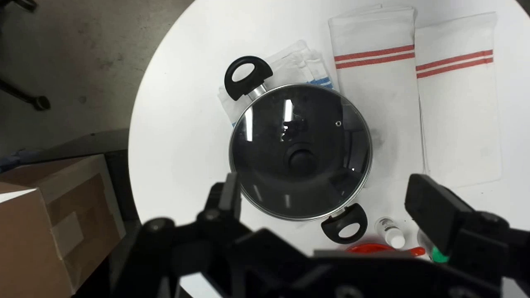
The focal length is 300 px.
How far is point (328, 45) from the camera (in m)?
0.586
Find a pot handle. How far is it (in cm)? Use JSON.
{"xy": [256, 72], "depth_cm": 51.0}
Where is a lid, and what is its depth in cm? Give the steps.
Pixel: (298, 191)
Opposite edges: (229, 152), (372, 152)
Size in the image = 372 - 229 = 143 px
Real size ≈ 25.2 cm
Distance from the camera = focal length × real size / size in the image = 300 × 25.2 / 143 = 52.9 cm
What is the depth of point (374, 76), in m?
0.594
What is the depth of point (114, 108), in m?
1.503
